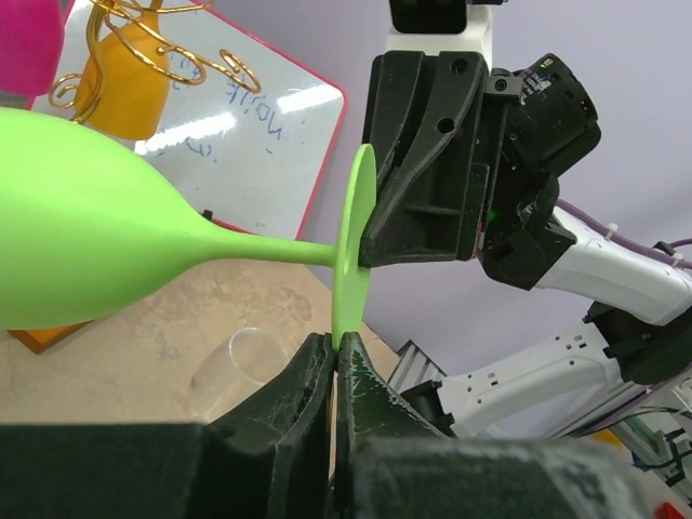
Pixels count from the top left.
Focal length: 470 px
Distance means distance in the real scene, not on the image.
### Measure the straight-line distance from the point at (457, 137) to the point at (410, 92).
1.2 in.

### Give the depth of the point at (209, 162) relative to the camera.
28.6 in.

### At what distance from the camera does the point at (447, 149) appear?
8.9 in.

